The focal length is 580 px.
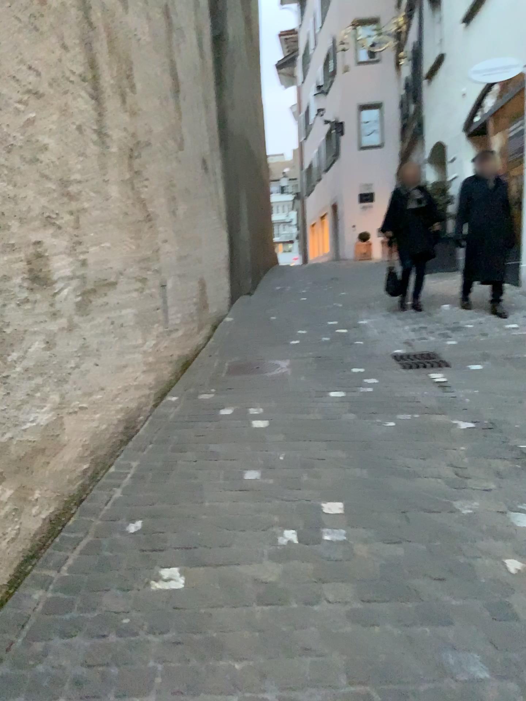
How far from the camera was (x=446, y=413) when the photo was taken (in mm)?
3465

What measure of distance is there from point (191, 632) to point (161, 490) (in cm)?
92

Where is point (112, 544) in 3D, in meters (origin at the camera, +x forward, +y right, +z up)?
(2.16, -0.55, -0.75)

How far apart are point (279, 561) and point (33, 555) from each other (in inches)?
34.4

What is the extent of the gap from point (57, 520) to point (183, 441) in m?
1.00

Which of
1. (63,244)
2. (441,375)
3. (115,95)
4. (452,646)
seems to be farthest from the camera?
(441,375)

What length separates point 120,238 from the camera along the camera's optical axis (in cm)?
321

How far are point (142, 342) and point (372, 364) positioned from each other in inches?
74.4

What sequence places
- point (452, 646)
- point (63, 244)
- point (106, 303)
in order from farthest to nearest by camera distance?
point (106, 303), point (63, 244), point (452, 646)

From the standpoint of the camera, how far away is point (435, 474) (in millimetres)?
2689

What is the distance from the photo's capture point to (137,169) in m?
3.62

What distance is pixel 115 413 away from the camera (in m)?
2.99

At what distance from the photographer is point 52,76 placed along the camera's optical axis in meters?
2.44

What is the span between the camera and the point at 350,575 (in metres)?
1.96

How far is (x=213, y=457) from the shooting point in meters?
2.94

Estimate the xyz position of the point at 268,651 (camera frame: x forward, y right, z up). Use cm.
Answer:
(164, 2, -87)

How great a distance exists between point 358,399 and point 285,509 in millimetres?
1491

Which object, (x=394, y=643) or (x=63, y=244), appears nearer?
(x=394, y=643)

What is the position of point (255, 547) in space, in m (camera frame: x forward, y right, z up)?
(2.13, -0.03, -0.75)

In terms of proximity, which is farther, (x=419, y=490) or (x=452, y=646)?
(x=419, y=490)

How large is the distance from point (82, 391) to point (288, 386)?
1803 millimetres

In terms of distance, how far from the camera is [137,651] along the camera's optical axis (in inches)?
65.0

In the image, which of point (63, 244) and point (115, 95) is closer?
point (63, 244)
